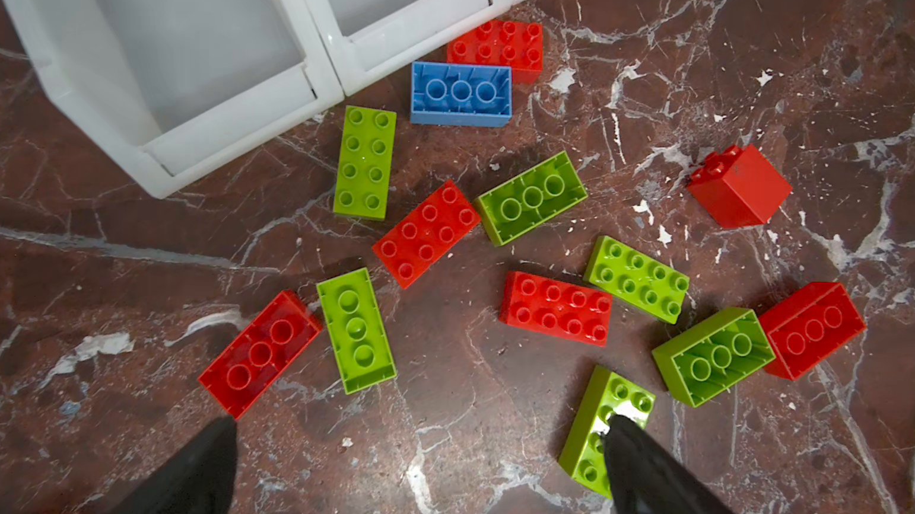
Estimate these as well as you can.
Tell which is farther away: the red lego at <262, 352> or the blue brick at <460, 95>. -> the blue brick
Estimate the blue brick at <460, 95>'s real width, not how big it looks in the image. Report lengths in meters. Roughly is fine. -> about 0.04 m
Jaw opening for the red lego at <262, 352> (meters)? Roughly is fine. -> about 0.03 m
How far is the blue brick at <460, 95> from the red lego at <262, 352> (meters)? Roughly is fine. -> about 0.19 m
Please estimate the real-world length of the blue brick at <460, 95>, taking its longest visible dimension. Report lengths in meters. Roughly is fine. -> about 0.07 m
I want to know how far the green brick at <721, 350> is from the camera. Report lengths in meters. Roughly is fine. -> about 0.25 m
